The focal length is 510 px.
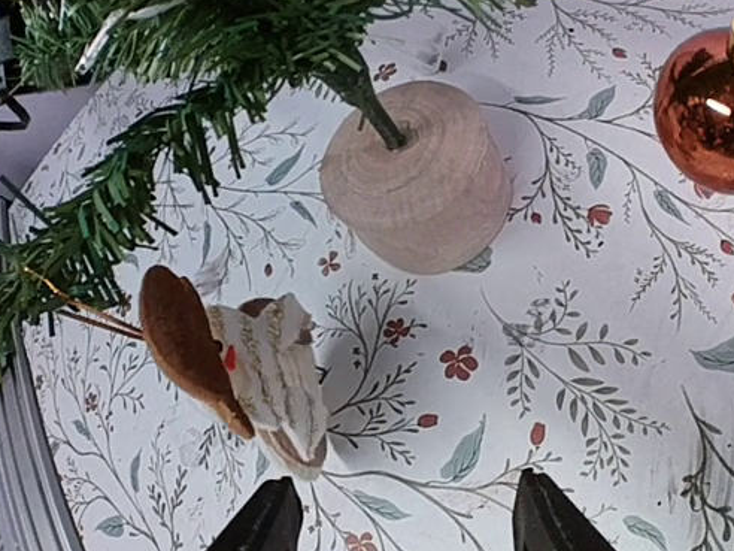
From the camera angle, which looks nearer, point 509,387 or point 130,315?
point 509,387

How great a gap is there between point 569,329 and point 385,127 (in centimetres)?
11.7

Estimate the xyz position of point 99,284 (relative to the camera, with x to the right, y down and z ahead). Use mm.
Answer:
(-66, 3, 113)

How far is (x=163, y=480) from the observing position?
0.900 feet

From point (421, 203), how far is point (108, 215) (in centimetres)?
12.5

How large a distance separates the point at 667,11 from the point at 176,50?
271 millimetres

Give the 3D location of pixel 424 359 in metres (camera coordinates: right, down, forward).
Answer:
(0.026, 0.039, 0.232)

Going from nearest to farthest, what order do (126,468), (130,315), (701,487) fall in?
1. (701,487)
2. (126,468)
3. (130,315)

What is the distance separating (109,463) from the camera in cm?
30.1

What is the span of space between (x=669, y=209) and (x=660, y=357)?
0.068 metres

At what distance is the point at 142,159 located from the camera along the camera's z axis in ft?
0.403

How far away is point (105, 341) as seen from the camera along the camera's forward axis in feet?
1.135

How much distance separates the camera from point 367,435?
230 millimetres

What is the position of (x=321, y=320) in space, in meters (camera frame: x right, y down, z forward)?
(-0.024, 0.023, 0.265)

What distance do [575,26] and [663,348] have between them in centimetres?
19.7

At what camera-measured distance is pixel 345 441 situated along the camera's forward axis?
9.20 inches

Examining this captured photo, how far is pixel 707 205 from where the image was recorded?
193 millimetres

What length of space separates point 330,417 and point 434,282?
83 millimetres

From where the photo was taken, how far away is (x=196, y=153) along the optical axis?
0.431ft

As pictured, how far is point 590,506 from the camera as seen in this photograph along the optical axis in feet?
0.572

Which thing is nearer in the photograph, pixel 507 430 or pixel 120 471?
pixel 507 430

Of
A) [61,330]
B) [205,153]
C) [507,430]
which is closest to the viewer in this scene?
[205,153]

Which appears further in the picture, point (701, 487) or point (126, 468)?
point (126, 468)
